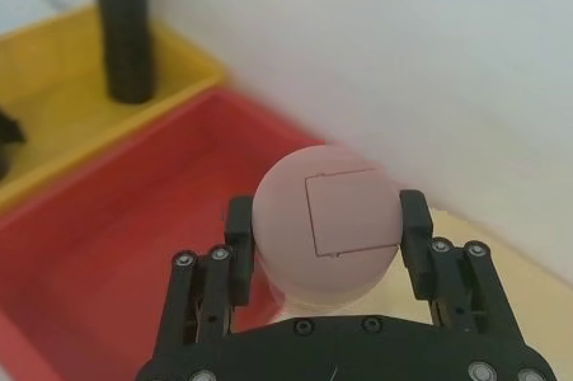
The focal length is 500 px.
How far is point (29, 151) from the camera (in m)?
0.438
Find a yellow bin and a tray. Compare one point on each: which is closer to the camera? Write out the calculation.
Yellow bin: pixel (41, 71), depth ≈ 48.9 cm
Tray: pixel (57, 283), depth ≈ 35.6 cm
Depths: 35.6 < 48.9
Closer to the camera: tray
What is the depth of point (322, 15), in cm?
36.1
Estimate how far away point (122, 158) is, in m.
0.372
